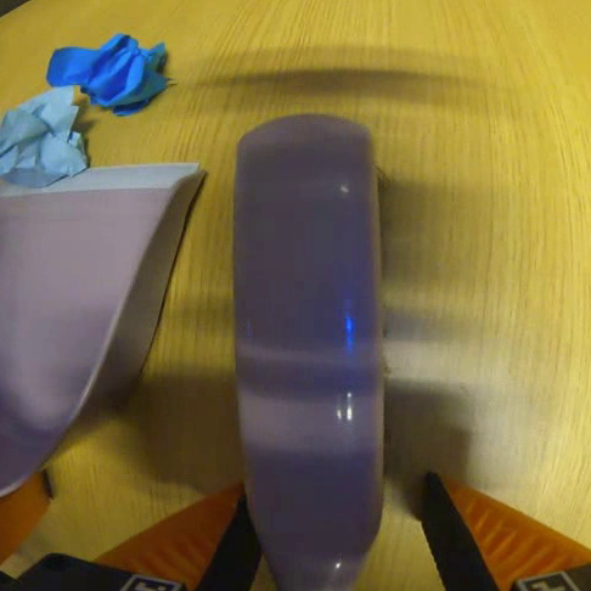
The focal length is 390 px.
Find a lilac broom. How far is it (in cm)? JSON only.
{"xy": [308, 316], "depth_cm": 8.5}
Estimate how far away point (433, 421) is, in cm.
13.3
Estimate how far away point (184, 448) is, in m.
0.146
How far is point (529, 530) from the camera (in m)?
0.089
